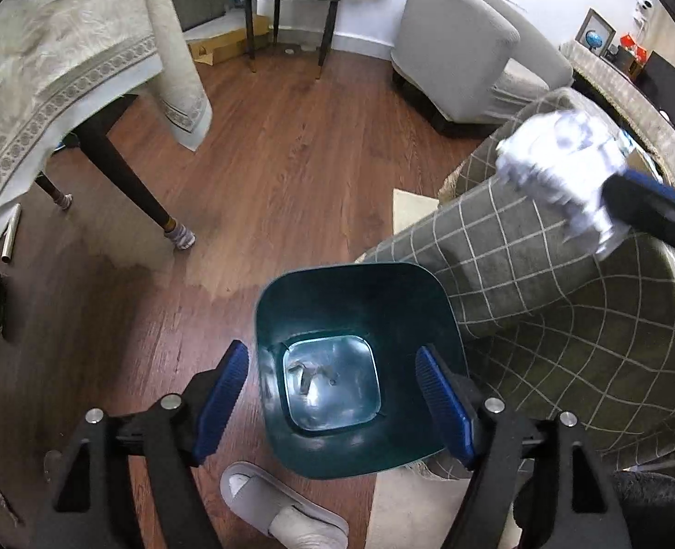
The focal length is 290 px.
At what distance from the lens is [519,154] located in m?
0.083

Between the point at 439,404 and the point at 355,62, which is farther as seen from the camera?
the point at 355,62

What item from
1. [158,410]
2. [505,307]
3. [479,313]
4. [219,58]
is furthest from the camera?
[219,58]

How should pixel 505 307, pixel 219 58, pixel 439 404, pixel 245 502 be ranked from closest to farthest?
1. pixel 439 404
2. pixel 505 307
3. pixel 245 502
4. pixel 219 58

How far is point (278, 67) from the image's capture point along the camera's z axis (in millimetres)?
1031

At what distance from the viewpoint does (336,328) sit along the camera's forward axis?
55.2 centimetres

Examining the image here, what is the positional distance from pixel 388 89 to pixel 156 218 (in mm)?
1093

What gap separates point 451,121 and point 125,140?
1.218 metres

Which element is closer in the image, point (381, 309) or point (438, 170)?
point (381, 309)

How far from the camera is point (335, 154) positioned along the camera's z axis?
800mm

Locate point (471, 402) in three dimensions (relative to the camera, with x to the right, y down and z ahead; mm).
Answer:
(41, 39, 74)

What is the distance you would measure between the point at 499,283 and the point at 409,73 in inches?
41.08

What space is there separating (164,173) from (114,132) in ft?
1.444

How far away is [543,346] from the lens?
24.1 centimetres

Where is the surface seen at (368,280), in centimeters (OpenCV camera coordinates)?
(4.1, 0.8, 36.7)

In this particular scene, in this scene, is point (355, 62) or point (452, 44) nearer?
point (452, 44)

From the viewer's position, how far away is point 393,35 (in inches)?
43.61

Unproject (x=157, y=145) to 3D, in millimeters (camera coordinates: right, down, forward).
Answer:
(-587, -423, 728)

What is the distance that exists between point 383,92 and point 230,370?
1.266m

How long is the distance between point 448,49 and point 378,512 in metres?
1.297

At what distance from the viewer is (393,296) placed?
0.403 m

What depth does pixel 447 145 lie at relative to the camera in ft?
3.039

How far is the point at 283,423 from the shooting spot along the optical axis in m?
0.448
